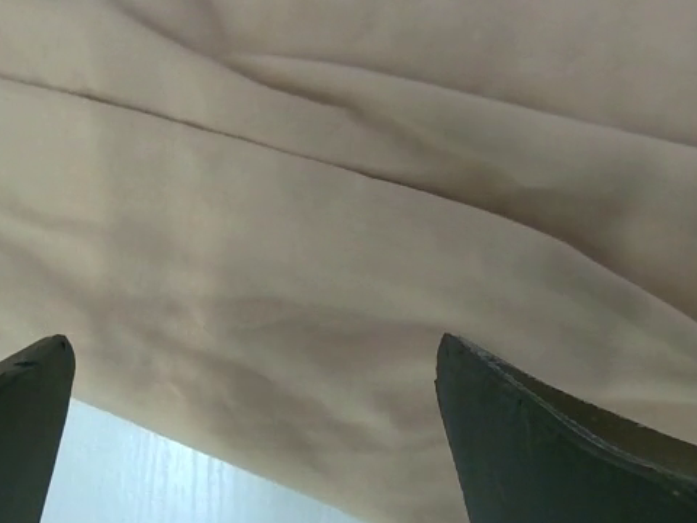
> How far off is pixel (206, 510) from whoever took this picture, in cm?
~20.4 cm
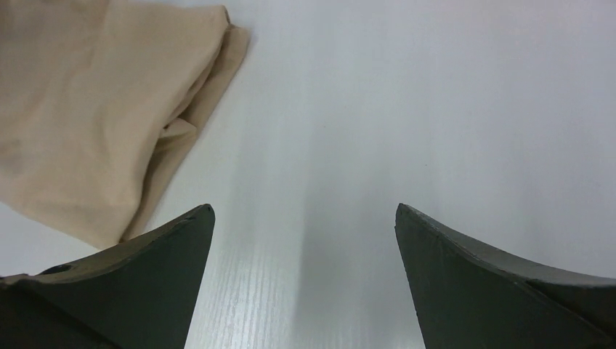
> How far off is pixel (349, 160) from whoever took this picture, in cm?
~23.5 cm
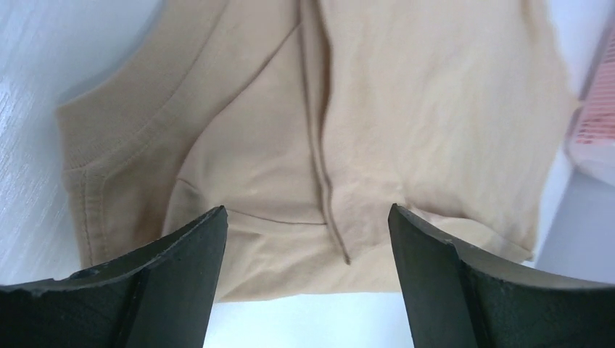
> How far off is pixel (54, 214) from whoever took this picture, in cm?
~12.5 cm
